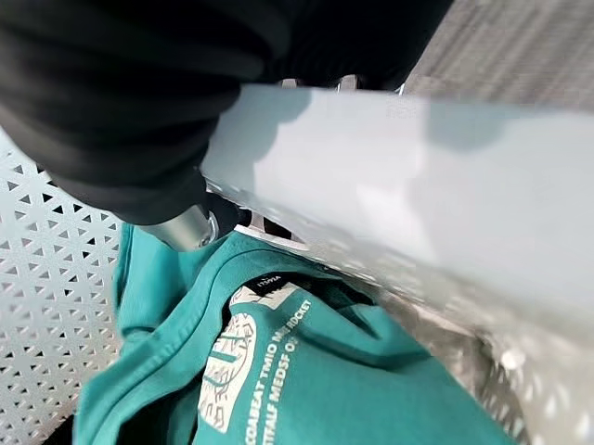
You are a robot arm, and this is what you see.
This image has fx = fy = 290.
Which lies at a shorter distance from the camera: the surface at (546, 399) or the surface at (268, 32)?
surface at (268, 32)

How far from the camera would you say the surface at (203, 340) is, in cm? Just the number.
13.1

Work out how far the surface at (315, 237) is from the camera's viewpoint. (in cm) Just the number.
8.8

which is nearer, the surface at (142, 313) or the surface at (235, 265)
surface at (235, 265)

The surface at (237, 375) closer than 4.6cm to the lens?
no

